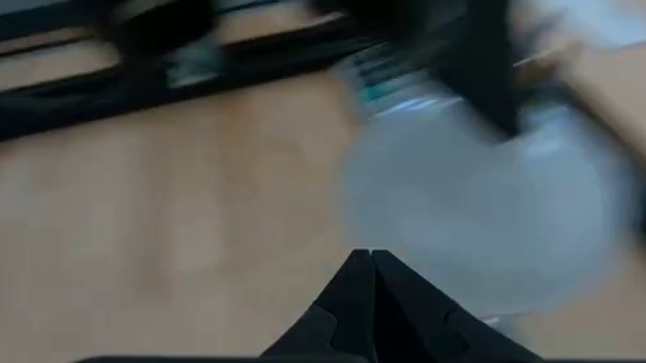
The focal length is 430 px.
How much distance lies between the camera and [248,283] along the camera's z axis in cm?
31.3

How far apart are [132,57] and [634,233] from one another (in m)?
0.348

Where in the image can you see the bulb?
(480,209)

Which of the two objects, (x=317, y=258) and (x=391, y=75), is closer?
(x=317, y=258)

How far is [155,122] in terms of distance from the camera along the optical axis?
17.87 inches

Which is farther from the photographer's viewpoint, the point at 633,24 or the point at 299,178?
the point at 633,24

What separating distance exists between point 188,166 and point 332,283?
347 mm

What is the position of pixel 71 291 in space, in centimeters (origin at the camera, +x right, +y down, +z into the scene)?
(-19.1, 8.4, 32.3)

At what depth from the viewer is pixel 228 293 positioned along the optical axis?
1.012 feet

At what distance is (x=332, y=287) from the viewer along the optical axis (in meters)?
0.081

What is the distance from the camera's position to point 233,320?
0.964 feet

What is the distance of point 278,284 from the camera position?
12.19 inches

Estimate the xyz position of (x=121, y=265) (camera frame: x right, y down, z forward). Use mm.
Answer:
(-158, 66, 335)

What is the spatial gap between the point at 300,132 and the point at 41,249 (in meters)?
0.246

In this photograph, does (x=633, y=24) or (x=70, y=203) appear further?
(x=633, y=24)

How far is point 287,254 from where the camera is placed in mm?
327

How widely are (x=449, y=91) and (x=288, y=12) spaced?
491mm

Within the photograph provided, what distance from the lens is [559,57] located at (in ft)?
1.515
